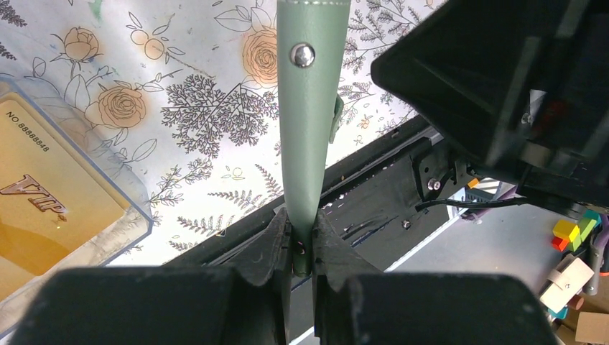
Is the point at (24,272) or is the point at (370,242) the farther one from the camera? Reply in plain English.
The point at (370,242) lies farther out.

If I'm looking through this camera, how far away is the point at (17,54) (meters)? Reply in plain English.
About 0.169 m from the camera.

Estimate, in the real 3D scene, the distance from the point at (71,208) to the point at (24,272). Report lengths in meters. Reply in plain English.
I'd say 0.044 m.

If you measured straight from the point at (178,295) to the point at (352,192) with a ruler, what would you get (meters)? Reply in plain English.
Best guess: 0.280 m.

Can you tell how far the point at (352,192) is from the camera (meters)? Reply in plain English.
Close to 0.306 m.

